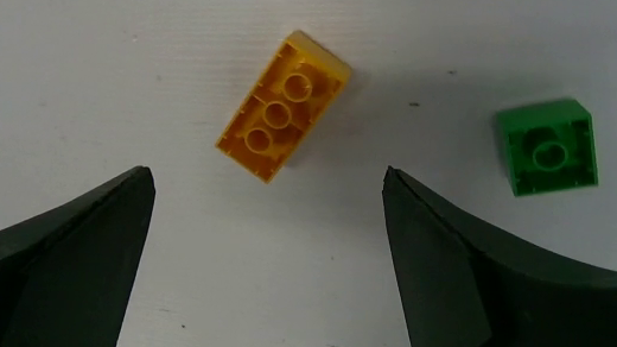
Query: Next, the distance between the orange lego at (x=304, y=77) and the small green brick at (x=549, y=146). (in centimeters) Return JSON.
Result: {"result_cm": 10.2}
Query: how big is the orange lego at (x=304, y=77) lengthwise
(in centimeters) Return JSON.
Result: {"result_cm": 6.5}
Query: How far does the small green brick at (x=549, y=146) lie from the point of view of this shot in centimeters? Return JSON.
Result: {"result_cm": 18.4}
Query: Can the hand, opened 2 centimeters, get around the orange lego at (x=304, y=77)? Return JSON.
Result: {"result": false}
Query: Let me know the depth of the orange lego at (x=304, y=77). (in centimeters) Return JSON.
Result: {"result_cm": 19.4}
